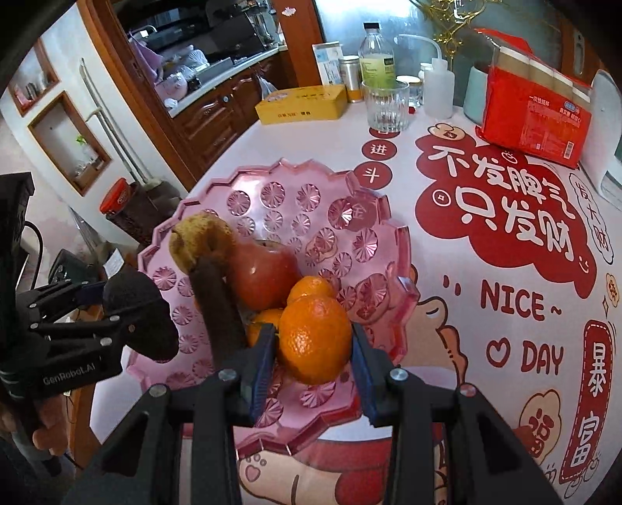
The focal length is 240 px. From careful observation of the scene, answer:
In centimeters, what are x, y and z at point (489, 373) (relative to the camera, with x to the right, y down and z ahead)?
(16.2, 9.7, 15.6)

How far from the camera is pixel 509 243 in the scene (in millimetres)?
210

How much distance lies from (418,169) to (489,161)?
14.7cm

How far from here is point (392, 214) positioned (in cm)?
26.3

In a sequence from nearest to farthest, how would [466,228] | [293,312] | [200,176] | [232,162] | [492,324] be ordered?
1. [293,312]
2. [492,324]
3. [466,228]
4. [232,162]
5. [200,176]

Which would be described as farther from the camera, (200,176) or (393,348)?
(200,176)

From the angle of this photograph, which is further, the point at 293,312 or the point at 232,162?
the point at 232,162

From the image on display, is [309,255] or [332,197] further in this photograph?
[309,255]

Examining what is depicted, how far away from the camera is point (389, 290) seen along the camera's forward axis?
15.9 centimetres

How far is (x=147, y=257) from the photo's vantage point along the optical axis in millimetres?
227

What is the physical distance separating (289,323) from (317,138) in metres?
0.371

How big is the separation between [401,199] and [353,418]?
0.816 feet

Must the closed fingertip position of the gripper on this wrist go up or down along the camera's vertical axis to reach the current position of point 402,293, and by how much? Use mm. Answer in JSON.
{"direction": "up", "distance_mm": 20}

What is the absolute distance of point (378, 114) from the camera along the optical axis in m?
0.335

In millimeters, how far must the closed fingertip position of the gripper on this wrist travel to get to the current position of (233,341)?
82

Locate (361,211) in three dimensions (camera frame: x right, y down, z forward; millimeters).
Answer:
(43, -49, 201)

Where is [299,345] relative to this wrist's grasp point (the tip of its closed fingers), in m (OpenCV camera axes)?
(-0.007, -0.002, -0.028)

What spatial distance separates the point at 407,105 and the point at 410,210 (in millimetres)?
224

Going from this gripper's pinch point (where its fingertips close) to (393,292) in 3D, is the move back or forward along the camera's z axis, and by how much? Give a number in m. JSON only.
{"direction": "forward", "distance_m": 0.026}

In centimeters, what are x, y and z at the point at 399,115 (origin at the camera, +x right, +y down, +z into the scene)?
(15.0, -26.1, 32.8)

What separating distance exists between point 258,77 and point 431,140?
1.640 metres

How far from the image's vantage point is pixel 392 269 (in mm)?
163

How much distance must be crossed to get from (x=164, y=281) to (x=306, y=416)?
0.677 ft

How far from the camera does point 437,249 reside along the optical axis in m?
0.229

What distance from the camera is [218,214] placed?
0.263 m

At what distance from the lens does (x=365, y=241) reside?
19.7 cm

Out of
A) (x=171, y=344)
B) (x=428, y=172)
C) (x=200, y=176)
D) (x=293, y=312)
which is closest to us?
(x=293, y=312)
